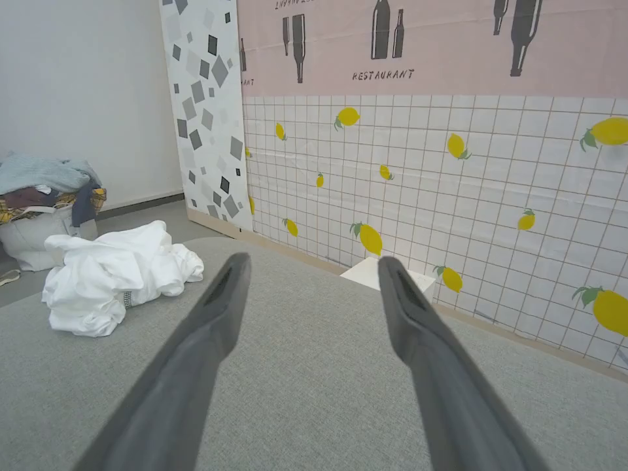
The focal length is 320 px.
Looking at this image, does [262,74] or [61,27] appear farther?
[61,27]

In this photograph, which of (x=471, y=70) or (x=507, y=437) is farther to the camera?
(x=471, y=70)

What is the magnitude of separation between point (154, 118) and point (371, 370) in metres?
1.971

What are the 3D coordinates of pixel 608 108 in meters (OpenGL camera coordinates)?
(0.547, 0.237, -0.595)

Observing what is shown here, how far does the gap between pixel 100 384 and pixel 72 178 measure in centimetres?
130.8

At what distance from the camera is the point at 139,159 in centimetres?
181.8

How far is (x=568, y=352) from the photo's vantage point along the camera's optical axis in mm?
752

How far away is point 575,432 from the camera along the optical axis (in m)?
0.252

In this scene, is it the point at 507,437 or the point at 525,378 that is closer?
the point at 507,437

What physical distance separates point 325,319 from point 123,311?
23.1 cm

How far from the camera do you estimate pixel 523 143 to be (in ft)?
2.295

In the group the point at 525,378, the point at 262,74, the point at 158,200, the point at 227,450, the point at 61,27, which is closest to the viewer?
the point at 227,450

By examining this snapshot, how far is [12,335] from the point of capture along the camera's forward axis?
0.347 meters

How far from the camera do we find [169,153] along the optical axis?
6.359 feet

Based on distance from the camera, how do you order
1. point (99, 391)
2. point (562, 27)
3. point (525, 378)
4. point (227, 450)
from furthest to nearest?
1. point (562, 27)
2. point (525, 378)
3. point (99, 391)
4. point (227, 450)

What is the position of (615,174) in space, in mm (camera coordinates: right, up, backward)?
(576, 116, -615)

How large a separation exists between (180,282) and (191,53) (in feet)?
4.136

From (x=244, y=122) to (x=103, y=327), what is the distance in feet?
3.429

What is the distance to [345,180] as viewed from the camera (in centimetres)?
102.5

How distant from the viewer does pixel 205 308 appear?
0.266 ft

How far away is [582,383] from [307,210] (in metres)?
0.933

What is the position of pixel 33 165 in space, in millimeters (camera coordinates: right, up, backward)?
(-1085, 270, -1169)

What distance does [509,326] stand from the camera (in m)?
0.829
